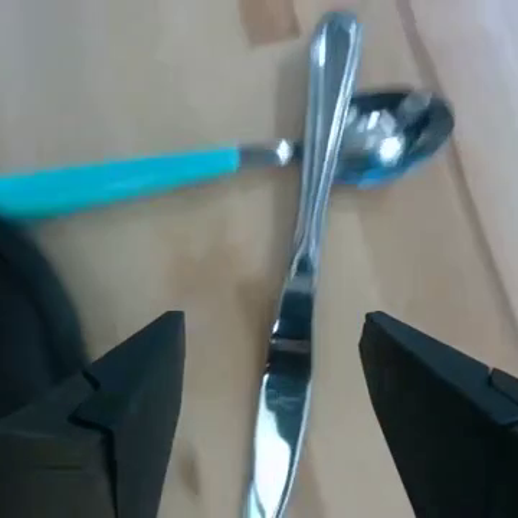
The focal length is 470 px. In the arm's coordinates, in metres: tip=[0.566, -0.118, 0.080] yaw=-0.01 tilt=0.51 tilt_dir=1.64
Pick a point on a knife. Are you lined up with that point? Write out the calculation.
Knife: pixel (295, 311)
Spot straight below the gripper: (274, 333)
Offset right in the picture ~ 0.008 m
Offset up in the picture ~ 0.008 m
Picture right, in the arm's axes = (cos(yaw), sin(yaw)) = (cos(-0.01), sin(-0.01)) = (1.000, -0.010)
Picture up, in the arm's axes = (-sin(yaw), cos(yaw)) = (0.010, 1.000)
Move = offset right * picture right + offset up * picture up = 0.008 * (1.000, -0.010) + 0.008 * (0.010, 1.000) = (0.008, 0.008) m
Goal = tip + move = (0.566, -0.118) + (0.008, 0.008) = (0.574, -0.110) m
Distance to move = sqrt(0.008**2 + 0.008**2) = 0.011 m
Lined up (within 0.02 m)? 0.011 < 0.02, so yes
